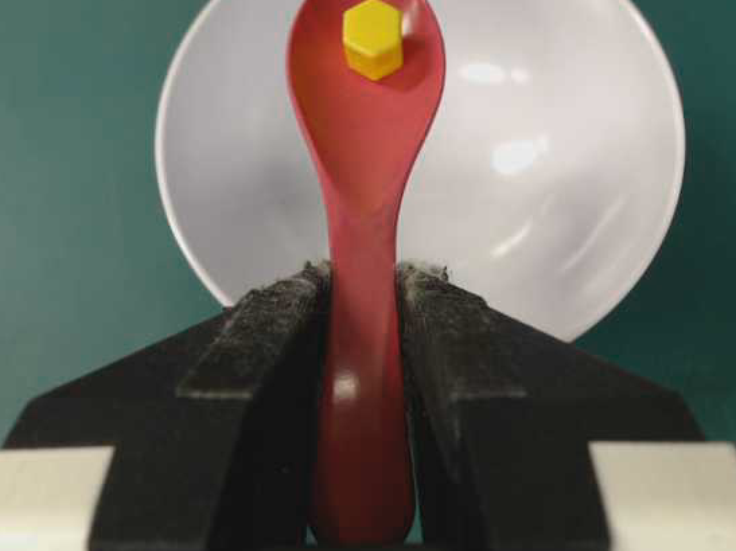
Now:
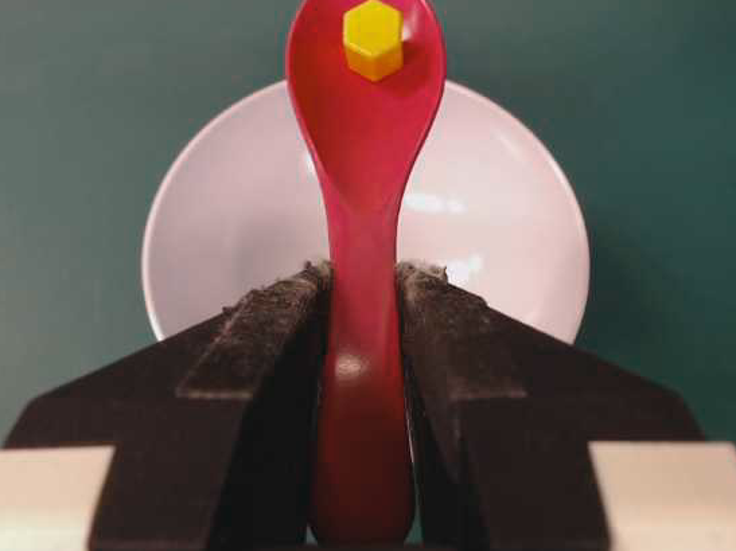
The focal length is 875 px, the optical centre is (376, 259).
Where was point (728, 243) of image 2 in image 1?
out of view
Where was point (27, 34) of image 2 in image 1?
out of view
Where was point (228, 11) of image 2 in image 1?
out of view
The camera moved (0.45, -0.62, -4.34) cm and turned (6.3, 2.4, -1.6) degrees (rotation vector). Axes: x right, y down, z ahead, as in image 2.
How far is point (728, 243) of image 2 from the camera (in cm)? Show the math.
Same point in image 1: out of view, so can't triangulate
Estimated depth ≈ 38.9 cm
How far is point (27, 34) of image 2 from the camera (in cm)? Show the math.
Same point in image 1: out of view, so can't triangulate
Estimated depth ≈ 43.7 cm
